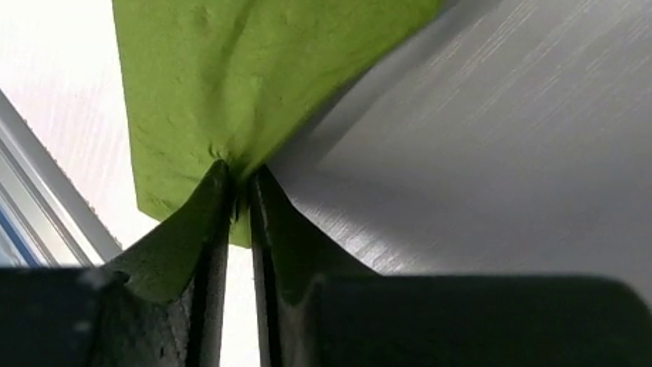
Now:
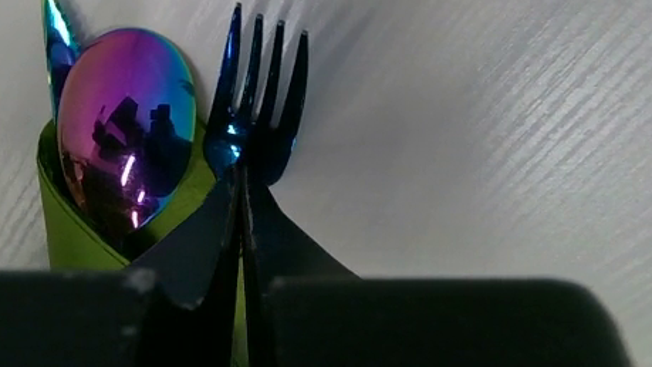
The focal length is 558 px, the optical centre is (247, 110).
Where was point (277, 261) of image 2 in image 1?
on the gripper
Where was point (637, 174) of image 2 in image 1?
out of view
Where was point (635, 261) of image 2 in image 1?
out of view
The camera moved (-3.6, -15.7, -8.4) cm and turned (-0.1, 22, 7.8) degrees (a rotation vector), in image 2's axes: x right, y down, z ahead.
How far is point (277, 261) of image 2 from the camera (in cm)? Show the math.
In image 1: it moves with the camera, so can't triangulate
Depth by eye ≈ 8.4 cm
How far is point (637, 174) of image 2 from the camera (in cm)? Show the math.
In image 1: out of view, so can't triangulate
Depth by eye ≈ 12.1 cm
